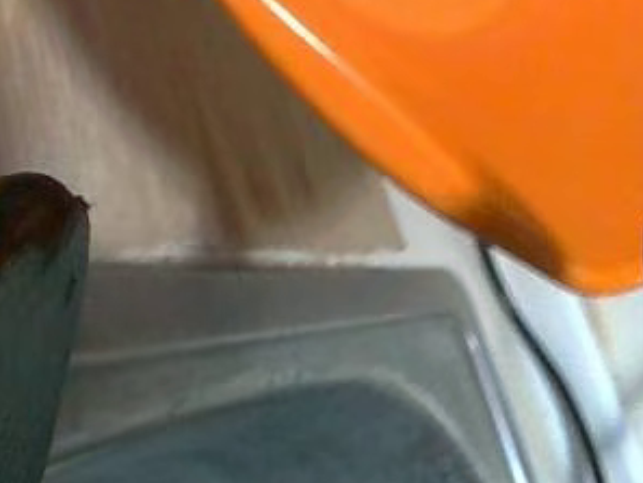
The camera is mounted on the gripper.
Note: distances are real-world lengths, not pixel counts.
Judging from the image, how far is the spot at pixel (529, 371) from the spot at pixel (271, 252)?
around 8.8 in

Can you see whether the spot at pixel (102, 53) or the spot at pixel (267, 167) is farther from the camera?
the spot at pixel (267, 167)

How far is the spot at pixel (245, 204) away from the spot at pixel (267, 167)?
around 0.8 in

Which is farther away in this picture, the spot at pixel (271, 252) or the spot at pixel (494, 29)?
the spot at pixel (271, 252)

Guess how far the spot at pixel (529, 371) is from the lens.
around 16.7 in

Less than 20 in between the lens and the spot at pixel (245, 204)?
yes

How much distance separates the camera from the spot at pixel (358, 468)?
around 12.7 in

